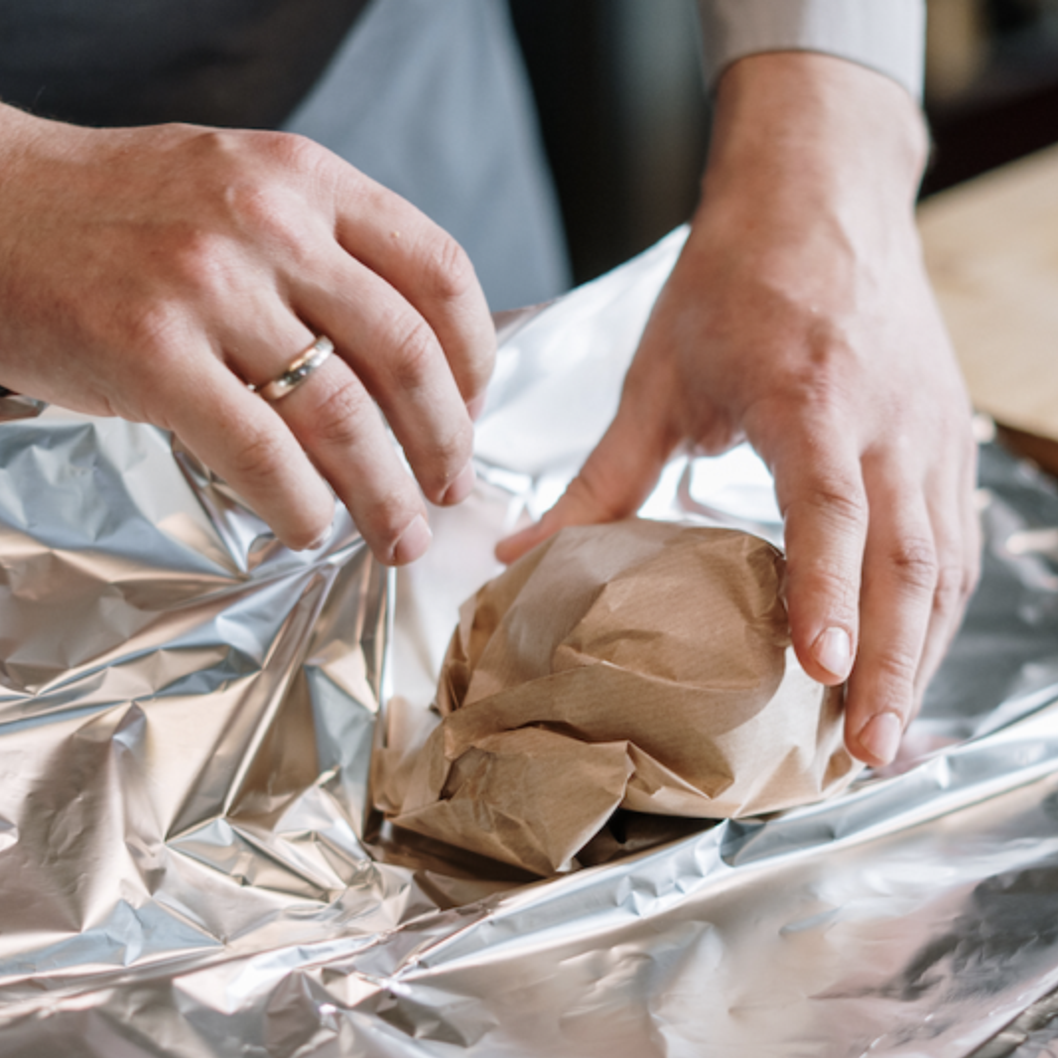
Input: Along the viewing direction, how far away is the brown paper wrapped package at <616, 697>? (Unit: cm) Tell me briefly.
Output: Estimated at 57.8 cm.
